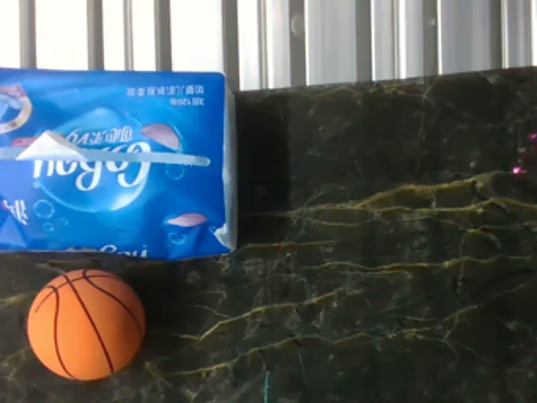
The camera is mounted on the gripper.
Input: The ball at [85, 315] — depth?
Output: 36.3 cm
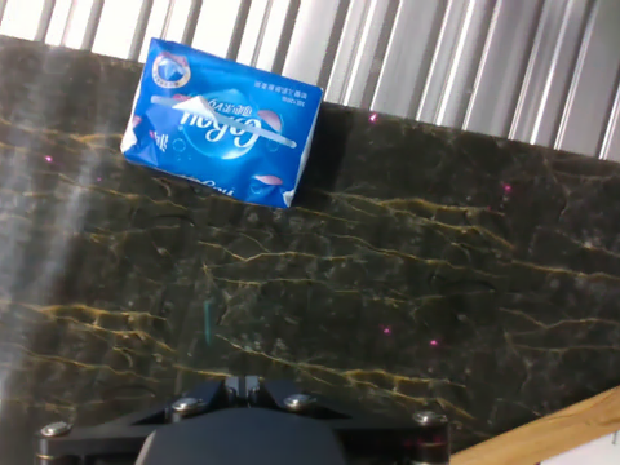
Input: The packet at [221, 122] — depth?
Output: 43.3 cm
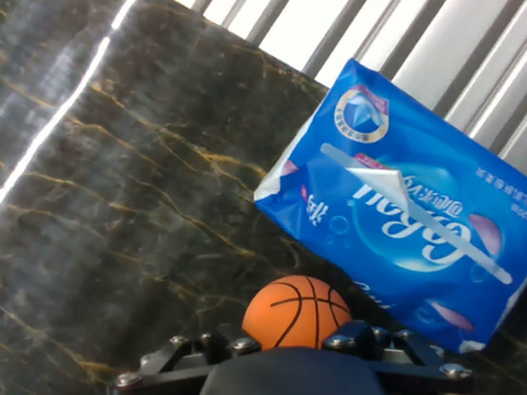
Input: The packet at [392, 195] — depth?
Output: 24.0 cm
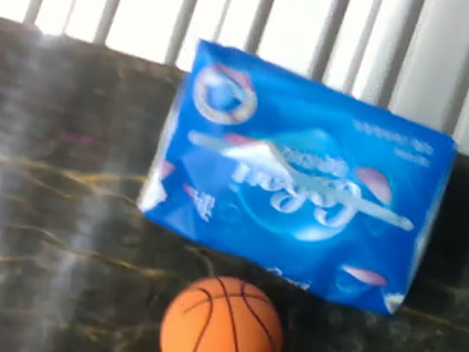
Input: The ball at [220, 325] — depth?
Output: 32.4 cm
